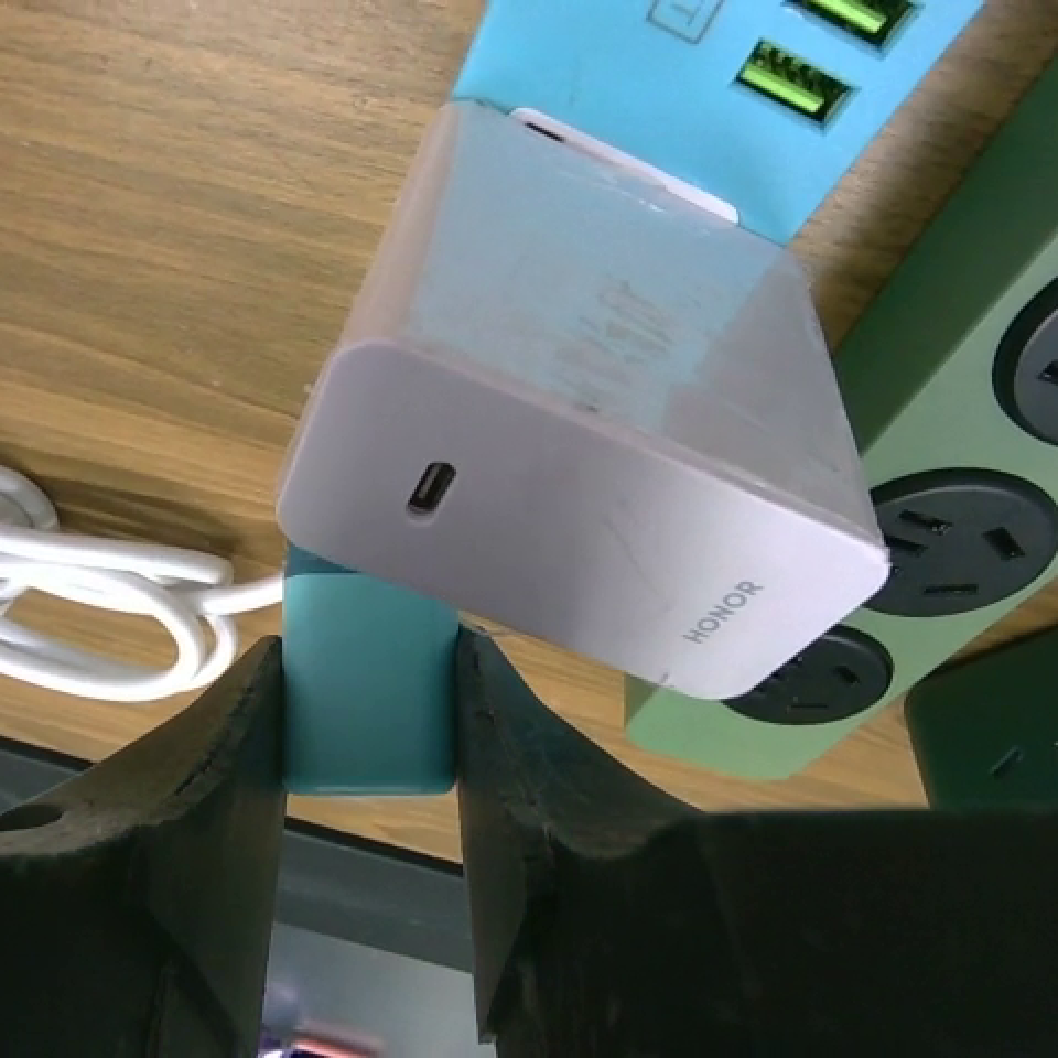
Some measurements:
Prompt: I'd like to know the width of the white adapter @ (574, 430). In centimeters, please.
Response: That'd be about 5.5 cm.

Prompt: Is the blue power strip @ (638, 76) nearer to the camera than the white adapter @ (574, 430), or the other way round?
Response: The white adapter sits closer.

